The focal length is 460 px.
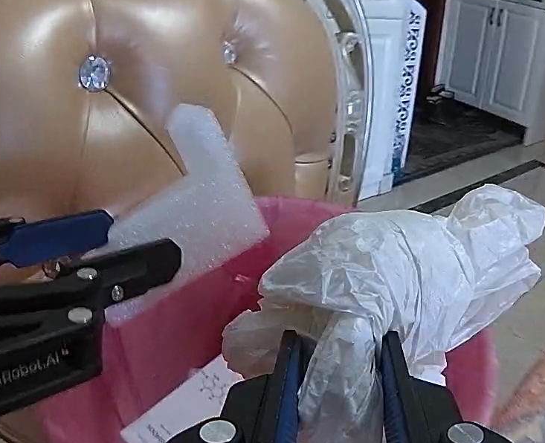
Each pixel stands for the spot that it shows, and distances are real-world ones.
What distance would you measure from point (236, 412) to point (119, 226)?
0.471ft

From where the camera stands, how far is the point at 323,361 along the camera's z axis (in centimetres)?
10.2

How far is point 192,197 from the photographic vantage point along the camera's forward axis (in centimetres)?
19.7

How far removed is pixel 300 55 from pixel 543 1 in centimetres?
291.8

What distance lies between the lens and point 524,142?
2.75 m

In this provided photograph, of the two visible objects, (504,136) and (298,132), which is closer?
(298,132)

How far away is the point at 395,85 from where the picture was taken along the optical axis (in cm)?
179.1

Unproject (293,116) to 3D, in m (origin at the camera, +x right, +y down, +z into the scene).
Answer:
(0.018, -0.097, 0.414)

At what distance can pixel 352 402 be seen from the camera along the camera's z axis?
3.89 inches

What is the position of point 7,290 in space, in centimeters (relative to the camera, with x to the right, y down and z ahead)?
(-8.2, 2.0, 12.2)

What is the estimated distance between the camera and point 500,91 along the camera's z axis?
9.029 ft

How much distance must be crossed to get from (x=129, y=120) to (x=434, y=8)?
122.89 inches

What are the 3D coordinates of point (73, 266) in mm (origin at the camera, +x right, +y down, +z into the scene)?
(-69, 15, 146)

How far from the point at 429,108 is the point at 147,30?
3.04 m

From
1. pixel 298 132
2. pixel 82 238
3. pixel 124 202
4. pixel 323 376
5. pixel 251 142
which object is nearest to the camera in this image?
pixel 323 376

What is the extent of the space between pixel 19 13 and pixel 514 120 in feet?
10.31

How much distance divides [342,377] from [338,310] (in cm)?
1.8

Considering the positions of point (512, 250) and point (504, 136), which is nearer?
point (512, 250)

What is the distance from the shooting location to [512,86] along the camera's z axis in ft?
8.75

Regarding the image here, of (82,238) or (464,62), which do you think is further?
(464,62)

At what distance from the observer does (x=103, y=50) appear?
0.29 m

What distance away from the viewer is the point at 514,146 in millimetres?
2701

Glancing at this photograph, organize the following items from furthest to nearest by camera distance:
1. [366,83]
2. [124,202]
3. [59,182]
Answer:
[366,83] > [124,202] > [59,182]
